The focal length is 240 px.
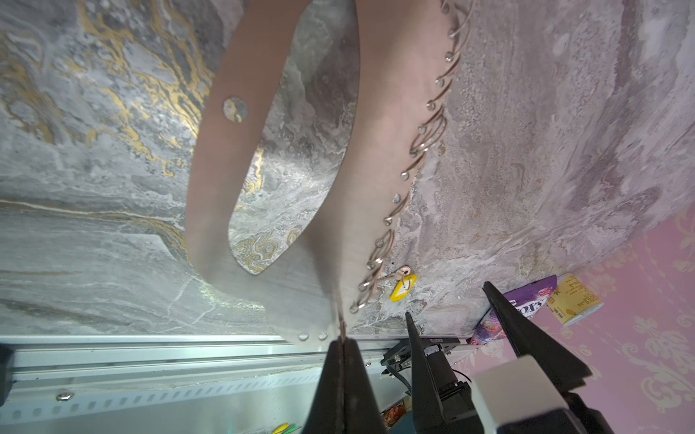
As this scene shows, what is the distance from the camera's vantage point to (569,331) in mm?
557

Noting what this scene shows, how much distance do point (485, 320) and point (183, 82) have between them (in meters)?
0.549

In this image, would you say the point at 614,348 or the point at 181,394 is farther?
the point at 614,348

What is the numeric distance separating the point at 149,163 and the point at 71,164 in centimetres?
2.7

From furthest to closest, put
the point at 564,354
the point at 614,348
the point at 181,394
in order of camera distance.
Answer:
the point at 614,348 > the point at 181,394 > the point at 564,354

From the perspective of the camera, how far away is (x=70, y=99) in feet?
0.291

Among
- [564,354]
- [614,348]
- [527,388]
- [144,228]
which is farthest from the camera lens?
[614,348]

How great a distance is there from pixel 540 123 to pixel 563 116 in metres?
0.022

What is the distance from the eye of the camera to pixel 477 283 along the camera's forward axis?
0.347 meters

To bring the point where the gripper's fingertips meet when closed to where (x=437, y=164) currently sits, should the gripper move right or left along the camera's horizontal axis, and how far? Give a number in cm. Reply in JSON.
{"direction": "right", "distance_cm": 6.5}

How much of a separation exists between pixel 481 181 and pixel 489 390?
5.60 inches

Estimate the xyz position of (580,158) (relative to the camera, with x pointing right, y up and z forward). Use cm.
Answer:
(21.9, 4.7, 22.6)

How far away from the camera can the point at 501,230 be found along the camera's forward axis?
0.877 ft

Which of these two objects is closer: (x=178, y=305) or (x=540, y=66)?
(x=540, y=66)

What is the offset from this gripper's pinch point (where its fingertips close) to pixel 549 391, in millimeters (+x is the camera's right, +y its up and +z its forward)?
(86, -19, 7)

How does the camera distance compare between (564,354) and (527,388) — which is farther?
(564,354)

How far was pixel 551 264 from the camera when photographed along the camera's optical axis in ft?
1.335

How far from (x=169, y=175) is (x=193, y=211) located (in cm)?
2.2

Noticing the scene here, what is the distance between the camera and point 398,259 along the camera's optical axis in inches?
9.28

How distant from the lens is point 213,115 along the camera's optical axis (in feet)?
0.349

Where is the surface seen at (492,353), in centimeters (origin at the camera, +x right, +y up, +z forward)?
(40.0, -35.8, 66.1)

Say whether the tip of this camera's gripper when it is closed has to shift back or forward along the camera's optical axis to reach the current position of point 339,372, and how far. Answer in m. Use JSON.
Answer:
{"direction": "back", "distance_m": 0.019}

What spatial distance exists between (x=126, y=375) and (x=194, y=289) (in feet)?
0.406

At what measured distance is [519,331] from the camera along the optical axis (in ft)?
0.592

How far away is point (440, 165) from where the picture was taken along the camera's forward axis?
17.2cm

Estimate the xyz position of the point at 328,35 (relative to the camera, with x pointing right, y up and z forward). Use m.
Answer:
(-0.007, 0.069, 0.102)

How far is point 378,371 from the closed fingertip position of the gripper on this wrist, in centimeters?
45.9
